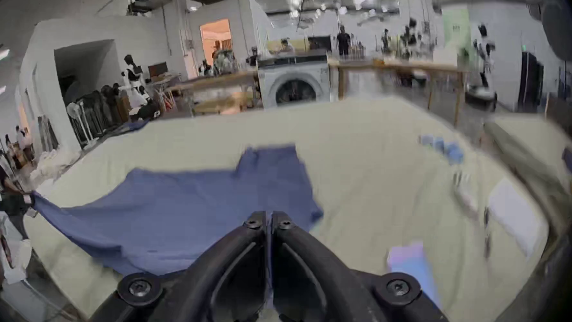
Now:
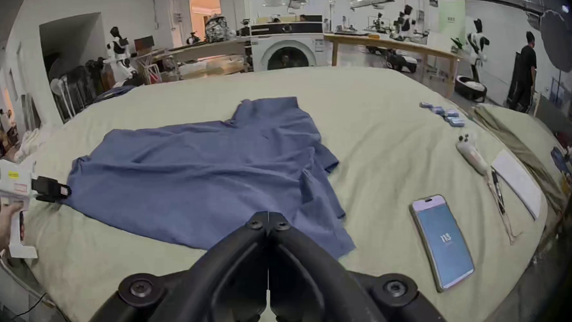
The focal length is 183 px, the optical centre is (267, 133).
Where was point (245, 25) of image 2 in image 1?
[254, 52]
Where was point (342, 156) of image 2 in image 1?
[330, 207]
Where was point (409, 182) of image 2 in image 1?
[389, 230]
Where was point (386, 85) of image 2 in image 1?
[386, 118]
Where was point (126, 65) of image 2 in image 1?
[141, 92]
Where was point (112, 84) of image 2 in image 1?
[128, 109]
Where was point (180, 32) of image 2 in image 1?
[192, 58]
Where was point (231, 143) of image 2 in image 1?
[235, 193]
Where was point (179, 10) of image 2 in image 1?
[191, 36]
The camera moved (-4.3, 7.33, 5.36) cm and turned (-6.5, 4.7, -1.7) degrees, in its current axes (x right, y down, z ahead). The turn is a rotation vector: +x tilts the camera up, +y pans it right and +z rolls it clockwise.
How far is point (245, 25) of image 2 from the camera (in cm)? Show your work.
Match in image 1: (254, 52)
Lens distortion: too large to triangulate
Estimated depth ≈ 248.8 cm
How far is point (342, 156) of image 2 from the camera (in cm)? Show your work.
Match in image 1: (330, 207)
Lens distortion: too large to triangulate
Estimated depth ≈ 33.2 cm
